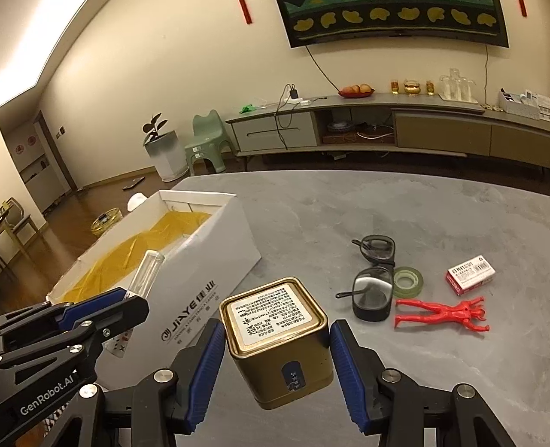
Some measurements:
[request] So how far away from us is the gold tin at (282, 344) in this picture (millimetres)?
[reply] Around 104 mm.
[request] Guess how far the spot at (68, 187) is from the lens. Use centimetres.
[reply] Around 435.2 cm.
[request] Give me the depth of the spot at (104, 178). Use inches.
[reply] Around 143.3 in.
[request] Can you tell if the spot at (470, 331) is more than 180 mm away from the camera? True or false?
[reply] True.
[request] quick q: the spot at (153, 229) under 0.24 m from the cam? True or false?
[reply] False.
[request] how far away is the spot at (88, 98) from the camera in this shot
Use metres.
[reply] Around 2.673 m.
